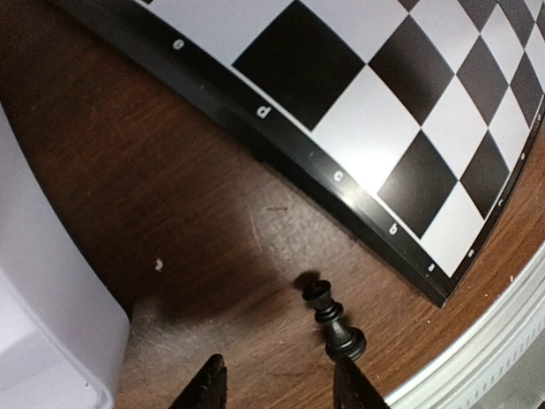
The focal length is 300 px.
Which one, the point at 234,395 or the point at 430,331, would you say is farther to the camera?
the point at 430,331

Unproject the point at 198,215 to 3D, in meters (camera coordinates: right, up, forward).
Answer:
(-0.026, -0.004, 0.102)

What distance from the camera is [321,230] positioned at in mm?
115

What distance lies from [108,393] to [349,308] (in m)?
0.105

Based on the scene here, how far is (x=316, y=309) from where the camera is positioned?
0.117m

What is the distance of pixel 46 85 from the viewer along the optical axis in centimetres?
7.8

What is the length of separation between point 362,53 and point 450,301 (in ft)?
0.475

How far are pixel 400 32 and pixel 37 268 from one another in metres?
0.139

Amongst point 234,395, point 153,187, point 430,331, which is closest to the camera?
point 153,187

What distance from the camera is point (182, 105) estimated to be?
0.092 m

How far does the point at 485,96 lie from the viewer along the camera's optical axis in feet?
0.341

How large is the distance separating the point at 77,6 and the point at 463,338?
0.860 feet

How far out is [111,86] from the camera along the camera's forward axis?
0.278ft

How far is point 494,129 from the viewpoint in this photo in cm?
10.9

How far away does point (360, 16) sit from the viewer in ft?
0.274

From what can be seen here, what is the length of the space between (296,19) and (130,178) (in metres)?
0.074

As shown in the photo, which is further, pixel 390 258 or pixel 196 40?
pixel 390 258

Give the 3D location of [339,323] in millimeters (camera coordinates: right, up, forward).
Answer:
(28, -50, 115)

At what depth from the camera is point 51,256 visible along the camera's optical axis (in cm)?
7.3

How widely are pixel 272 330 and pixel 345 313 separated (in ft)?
0.113

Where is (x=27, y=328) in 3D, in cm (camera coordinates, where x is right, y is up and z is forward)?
(-10.4, -5.1, 8.8)

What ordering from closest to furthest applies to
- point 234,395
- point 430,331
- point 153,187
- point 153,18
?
point 153,18, point 153,187, point 234,395, point 430,331

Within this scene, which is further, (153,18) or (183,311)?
(183,311)
